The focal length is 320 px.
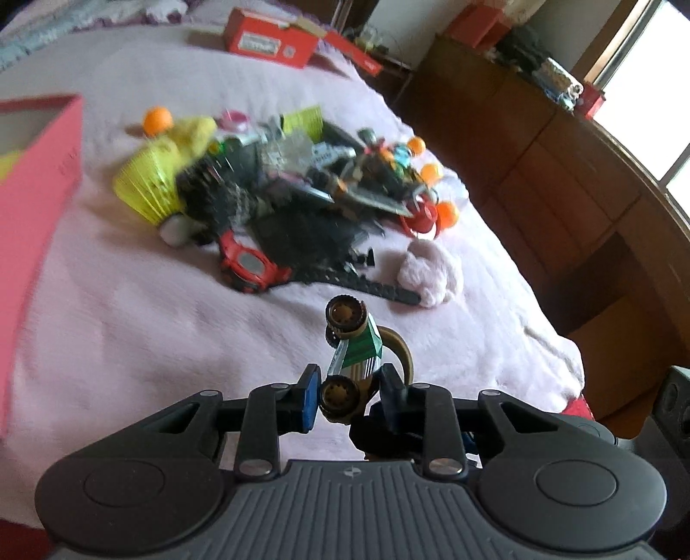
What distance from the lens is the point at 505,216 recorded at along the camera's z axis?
125.6cm

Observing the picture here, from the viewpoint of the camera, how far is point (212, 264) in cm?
25.0

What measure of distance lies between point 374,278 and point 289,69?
0.77m

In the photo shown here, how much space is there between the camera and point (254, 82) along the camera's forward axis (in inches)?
22.37

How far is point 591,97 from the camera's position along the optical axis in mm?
1095

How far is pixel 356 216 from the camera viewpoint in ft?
1.16

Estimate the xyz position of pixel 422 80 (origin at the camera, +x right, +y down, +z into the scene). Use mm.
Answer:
(442, -1357, 1683)

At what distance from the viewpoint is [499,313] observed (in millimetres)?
383

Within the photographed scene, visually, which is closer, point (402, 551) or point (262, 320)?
point (402, 551)

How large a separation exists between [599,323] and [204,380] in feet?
5.04

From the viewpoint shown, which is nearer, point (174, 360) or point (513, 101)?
point (174, 360)

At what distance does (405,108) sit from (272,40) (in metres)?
1.34

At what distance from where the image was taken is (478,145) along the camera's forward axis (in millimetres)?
1367

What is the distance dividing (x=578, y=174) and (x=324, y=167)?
110.6 centimetres

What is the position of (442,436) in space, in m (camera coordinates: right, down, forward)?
(0.022, 0.035, 0.071)

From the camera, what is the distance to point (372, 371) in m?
0.15

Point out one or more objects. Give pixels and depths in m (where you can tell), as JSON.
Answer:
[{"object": "small pink plush", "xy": [431, 276], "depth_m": 0.314}, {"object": "black strap", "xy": [359, 283], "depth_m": 0.290}, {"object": "pink cardboard box", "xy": [39, 172]}, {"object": "fluffy pink blanket", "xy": [130, 323], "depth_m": 0.187}, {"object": "yellow-green shuttlecock", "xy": [147, 190], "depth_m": 0.218}]

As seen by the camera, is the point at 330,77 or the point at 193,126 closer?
the point at 193,126
